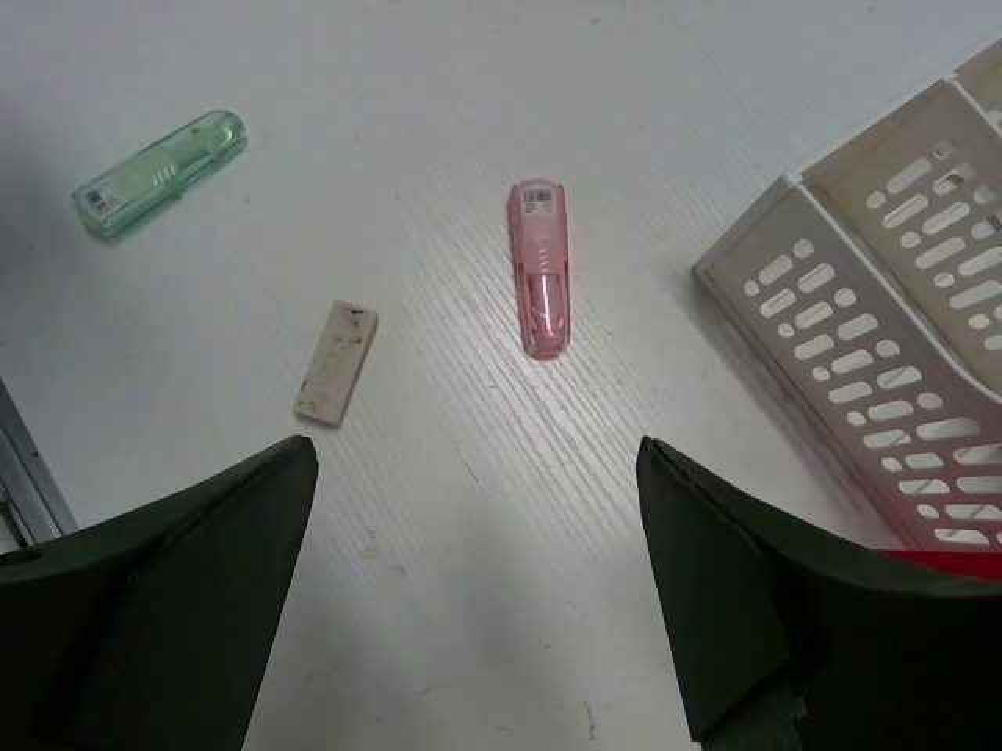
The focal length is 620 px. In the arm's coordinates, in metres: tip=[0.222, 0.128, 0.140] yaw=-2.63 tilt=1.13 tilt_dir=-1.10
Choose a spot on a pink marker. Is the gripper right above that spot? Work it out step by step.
Pink marker: at (537, 207)
Where the gripper would land: (466, 490)
Offset right in the image ≈ 0.031 m
Offset up in the image ≈ 0.131 m
Image right, in the arm's axes = (cos(yaw), sin(yaw)) = (cos(-2.63), sin(-2.63)) = (-0.872, -0.490)
Image up, in the arm's axes = (-sin(yaw), cos(yaw)) = (0.490, -0.872)
Move = offset right * image right + offset up * image up = 0.031 * (-0.872, -0.490) + 0.131 * (0.490, -0.872) = (0.037, -0.129) m
Goal = tip + move = (0.222, 0.128) + (0.037, -0.129) = (0.259, -0.001) m
Distance to move = sqrt(0.037^2 + (-0.129)^2) = 0.134 m
Lined up (within 0.02 m)? 0.134 >= 0.02, so no
